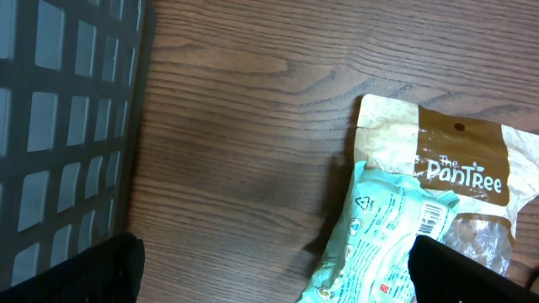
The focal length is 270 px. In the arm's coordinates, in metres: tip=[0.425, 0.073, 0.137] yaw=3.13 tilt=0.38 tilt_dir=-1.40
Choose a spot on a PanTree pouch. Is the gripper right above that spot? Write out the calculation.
PanTree pouch: pixel (468, 156)
Going straight down, the gripper lands at: (280, 177)
Offset right in the image ≈ 0.136 m
Offset up in the image ≈ 0.024 m
Image right, in the arm's axes = (cos(yaw), sin(yaw)) = (cos(3.13), sin(3.13)) = (-1.000, 0.012)
Image up, in the arm's axes = (-sin(yaw), cos(yaw)) = (-0.012, -1.000)
Move = offset right × image right + offset up × image up = 0.136 × (-1.000, 0.012) + 0.024 × (-0.012, -1.000) = (-0.136, -0.022) m
Target = tip + move = (0.425, 0.073) + (-0.136, -0.022) = (0.289, 0.051) m
Distance to move = √((-0.136)² + (-0.022)²) = 0.138 m
Lined up (within 0.02 m)? 0.138 ≥ 0.02, so no
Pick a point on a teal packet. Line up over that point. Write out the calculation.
Teal packet: pixel (392, 211)
Going straight down, the gripper lands at: (280, 177)
Offset right in the image ≈ 0.075 m
Offset up in the image ≈ -0.012 m
Image right, in the arm's axes = (cos(yaw), sin(yaw)) = (cos(3.13), sin(3.13)) = (-1.000, 0.012)
Image up, in the arm's axes = (-sin(yaw), cos(yaw)) = (-0.012, -1.000)
Move = offset right × image right + offset up × image up = 0.075 × (-1.000, 0.012) + (-0.012) × (-0.012, -1.000) = (-0.075, 0.013) m
Target = tip + move = (0.425, 0.073) + (-0.075, 0.013) = (0.350, 0.086) m
Distance to move = √((-0.075)² + 0.013²) = 0.076 m
Lined up before moving (within 0.02 m)? 0.076 ≥ 0.02, so no
